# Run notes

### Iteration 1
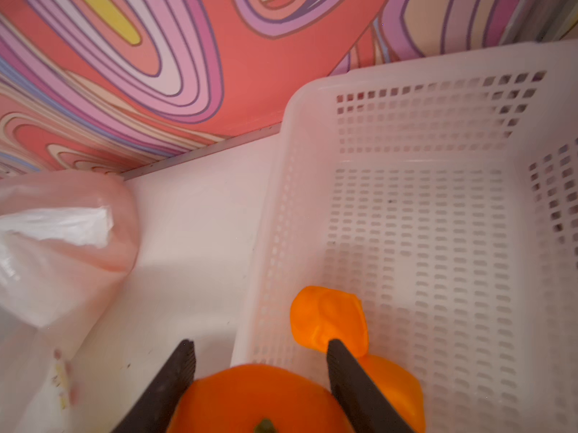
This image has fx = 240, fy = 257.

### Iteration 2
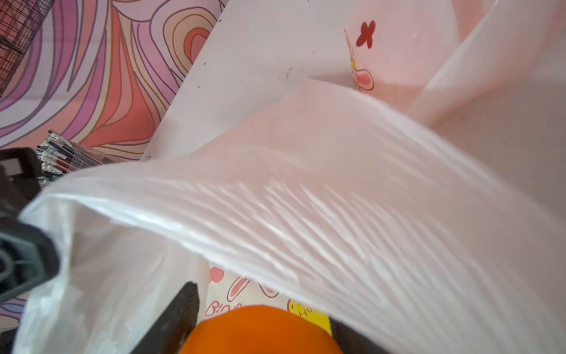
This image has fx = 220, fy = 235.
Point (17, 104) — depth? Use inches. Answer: ~14.7 in.
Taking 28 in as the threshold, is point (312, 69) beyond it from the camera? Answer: No.
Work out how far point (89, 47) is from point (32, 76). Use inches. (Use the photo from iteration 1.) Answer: ~4.6 in.
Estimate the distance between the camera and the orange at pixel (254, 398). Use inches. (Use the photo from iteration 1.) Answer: ~3.0 in.
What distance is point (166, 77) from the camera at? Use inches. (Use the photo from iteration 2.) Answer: ~22.0 in.
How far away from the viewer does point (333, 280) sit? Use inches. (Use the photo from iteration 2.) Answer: ~4.1 in.
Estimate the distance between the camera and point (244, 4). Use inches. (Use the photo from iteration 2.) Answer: ~20.4 in.
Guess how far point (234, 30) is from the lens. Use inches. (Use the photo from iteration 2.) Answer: ~19.8 in.
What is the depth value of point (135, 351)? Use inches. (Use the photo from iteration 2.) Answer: ~2.3 in.
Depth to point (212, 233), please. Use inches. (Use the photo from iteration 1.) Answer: ~14.7 in.
